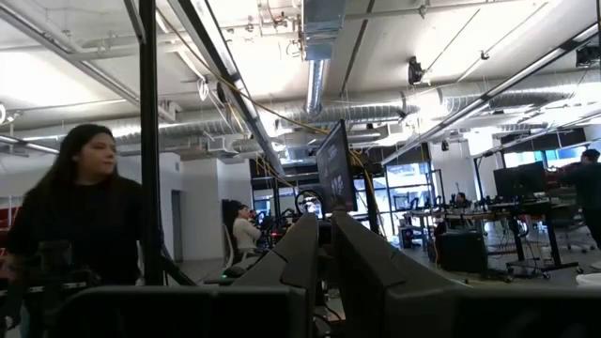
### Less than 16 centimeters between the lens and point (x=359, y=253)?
yep

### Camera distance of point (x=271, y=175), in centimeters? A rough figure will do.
roughly 524 centimeters

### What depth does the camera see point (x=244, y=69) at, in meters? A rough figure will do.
roughly 3.45 meters

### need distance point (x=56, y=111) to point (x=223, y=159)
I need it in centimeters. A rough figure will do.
roughly 248 centimeters

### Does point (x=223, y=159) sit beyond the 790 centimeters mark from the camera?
nope

